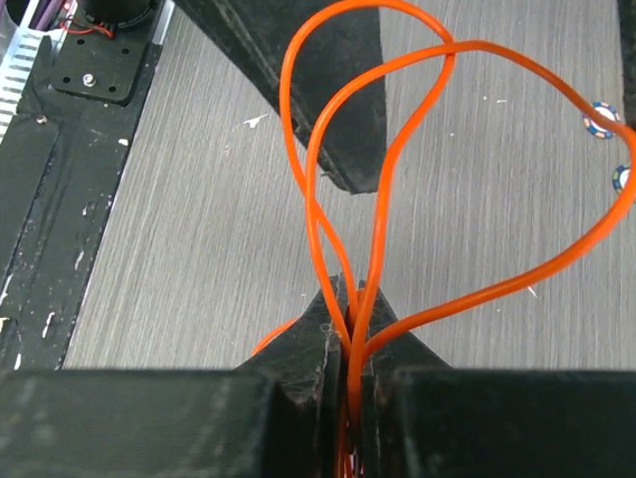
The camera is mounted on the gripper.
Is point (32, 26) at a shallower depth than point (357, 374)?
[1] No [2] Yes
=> 1
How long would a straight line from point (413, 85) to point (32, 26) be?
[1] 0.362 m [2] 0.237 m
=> 1
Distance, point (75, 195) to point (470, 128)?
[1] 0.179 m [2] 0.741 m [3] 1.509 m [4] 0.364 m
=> 4
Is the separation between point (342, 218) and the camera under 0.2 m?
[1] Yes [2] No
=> 2
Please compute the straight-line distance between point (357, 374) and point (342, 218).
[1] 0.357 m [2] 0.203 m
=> 1
